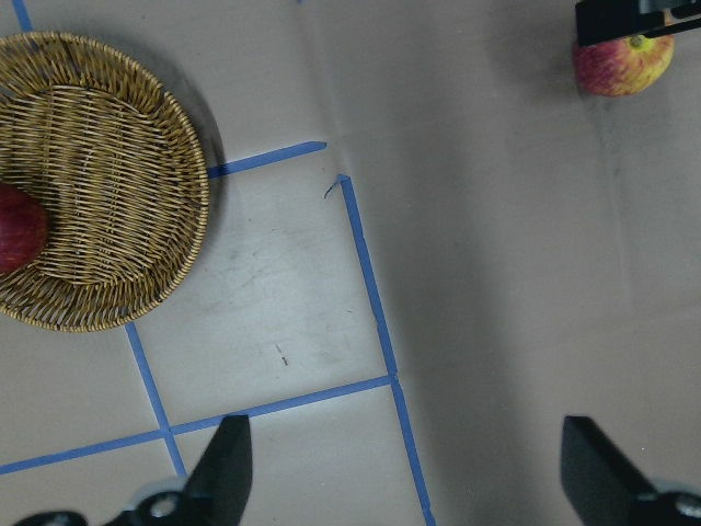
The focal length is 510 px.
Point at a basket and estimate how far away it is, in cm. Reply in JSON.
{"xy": [99, 143], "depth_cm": 44.6}
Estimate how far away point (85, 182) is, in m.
0.453
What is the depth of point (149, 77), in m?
0.404
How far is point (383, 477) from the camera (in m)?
0.518
